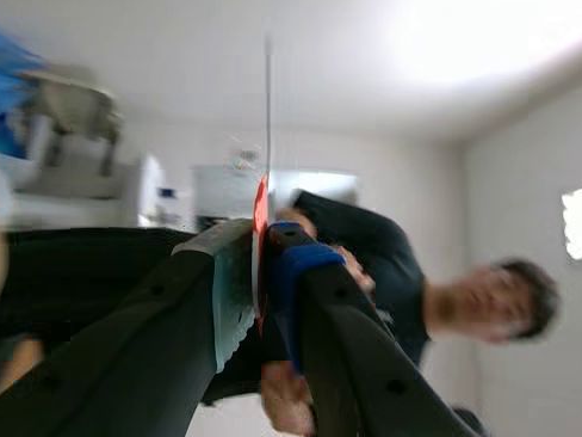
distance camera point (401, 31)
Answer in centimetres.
That's 154.6 centimetres.
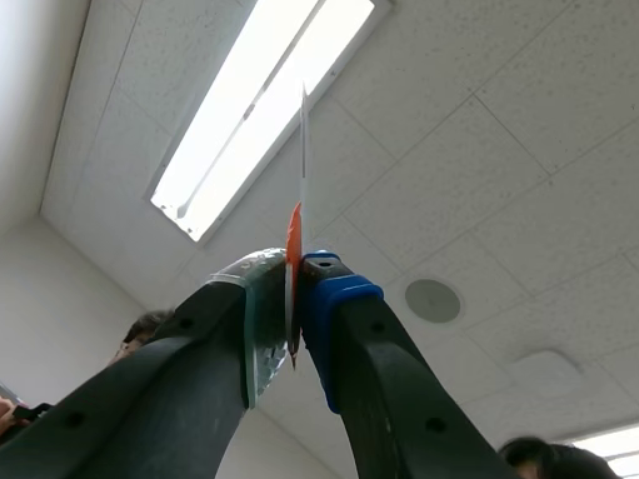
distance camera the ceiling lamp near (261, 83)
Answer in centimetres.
That's 140.0 centimetres.
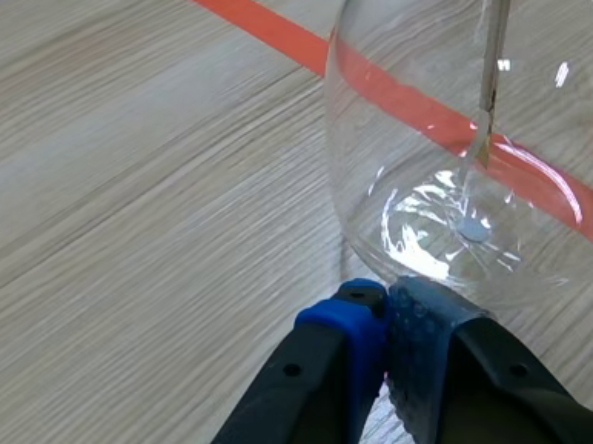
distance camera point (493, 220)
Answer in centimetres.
That's 19.9 centimetres.
